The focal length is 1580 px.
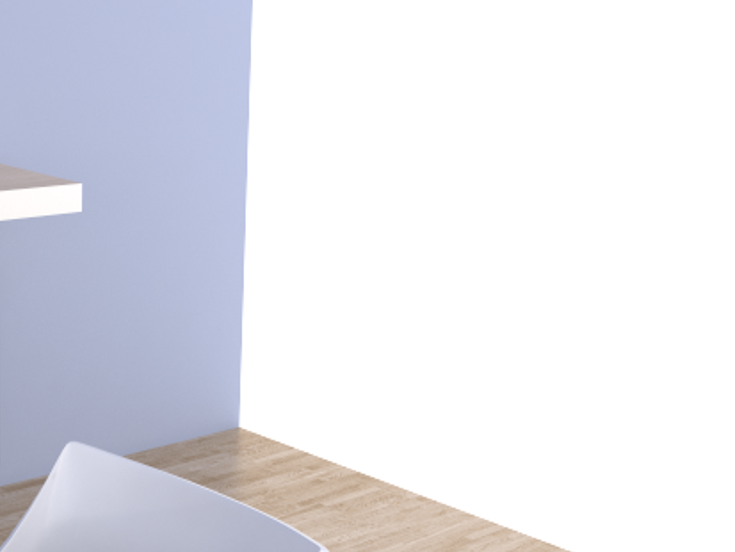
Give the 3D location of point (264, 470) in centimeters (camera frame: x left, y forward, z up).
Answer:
(27, 414, -51)

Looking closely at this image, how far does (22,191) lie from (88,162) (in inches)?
26.9

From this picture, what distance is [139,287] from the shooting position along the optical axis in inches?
163

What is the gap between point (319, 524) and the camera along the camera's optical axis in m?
3.79

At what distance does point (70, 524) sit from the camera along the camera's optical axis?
6.10ft

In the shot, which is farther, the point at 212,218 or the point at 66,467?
the point at 212,218

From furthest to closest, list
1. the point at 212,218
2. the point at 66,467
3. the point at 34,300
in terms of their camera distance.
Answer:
the point at 212,218 → the point at 34,300 → the point at 66,467

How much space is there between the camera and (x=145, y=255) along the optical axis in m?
4.13

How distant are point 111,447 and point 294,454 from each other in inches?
19.4

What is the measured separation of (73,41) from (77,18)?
6 centimetres

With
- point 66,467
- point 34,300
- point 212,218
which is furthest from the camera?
point 212,218

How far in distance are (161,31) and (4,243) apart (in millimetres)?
686

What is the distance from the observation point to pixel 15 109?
12.4 feet

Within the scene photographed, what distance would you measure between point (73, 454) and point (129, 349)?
7.58ft

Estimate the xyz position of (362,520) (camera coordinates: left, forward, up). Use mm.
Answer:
(13, 3829, -595)

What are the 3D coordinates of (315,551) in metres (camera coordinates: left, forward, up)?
(0.05, 1.59, -0.28)

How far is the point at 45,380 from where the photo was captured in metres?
3.98

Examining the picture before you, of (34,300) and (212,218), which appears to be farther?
(212,218)

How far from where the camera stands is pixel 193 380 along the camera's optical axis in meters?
4.34

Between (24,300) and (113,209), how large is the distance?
1.10 ft

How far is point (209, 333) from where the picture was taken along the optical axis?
14.3 feet

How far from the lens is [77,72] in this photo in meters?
3.88
